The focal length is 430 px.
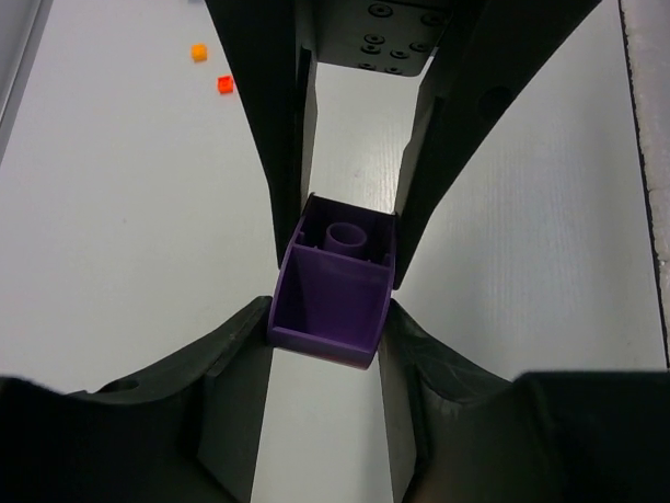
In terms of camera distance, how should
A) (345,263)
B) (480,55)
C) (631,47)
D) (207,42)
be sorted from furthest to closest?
(207,42) > (631,47) > (345,263) > (480,55)

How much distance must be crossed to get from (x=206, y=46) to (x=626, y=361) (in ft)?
1.780

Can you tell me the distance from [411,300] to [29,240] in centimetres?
42.3

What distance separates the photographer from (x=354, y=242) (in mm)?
141

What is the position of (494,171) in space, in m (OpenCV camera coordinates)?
(0.152, -0.076, 0.407)

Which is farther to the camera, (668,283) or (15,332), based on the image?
(15,332)

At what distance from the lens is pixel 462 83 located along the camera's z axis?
99mm

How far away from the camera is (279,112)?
111mm

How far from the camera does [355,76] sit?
0.465m

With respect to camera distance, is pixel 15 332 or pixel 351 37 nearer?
pixel 351 37

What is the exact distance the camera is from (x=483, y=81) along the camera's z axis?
9.8 cm

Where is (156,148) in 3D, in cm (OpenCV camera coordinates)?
(-20.0, -11.5, 48.2)

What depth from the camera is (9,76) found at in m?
0.564

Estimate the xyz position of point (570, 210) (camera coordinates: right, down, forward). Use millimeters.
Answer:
(214, -37, 384)

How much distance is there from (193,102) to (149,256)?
0.185 metres

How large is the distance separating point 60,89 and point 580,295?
0.624 m

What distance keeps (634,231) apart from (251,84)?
388mm

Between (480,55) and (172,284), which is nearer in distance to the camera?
(480,55)

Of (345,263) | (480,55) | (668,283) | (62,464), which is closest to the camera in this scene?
(62,464)

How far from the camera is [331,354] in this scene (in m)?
0.126

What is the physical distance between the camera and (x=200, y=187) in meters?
0.457

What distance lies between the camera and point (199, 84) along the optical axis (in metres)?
0.498

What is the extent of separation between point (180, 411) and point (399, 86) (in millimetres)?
447
